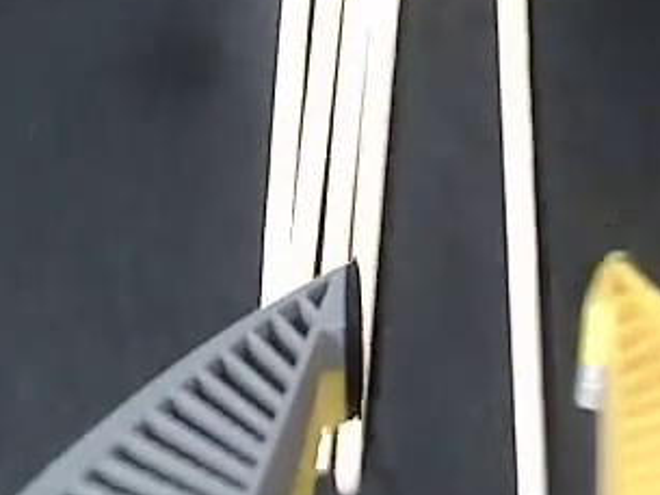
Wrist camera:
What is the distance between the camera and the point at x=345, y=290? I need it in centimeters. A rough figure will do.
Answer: ~13 cm
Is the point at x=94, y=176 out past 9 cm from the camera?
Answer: yes
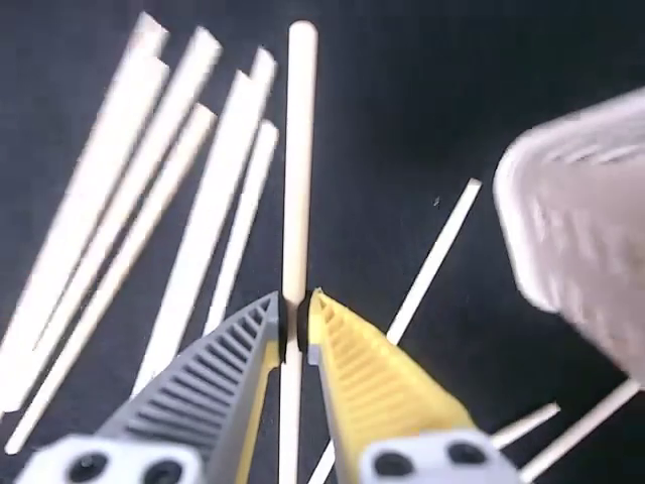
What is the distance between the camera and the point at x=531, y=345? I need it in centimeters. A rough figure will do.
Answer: ~19 cm
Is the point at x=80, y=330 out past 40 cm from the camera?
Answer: no
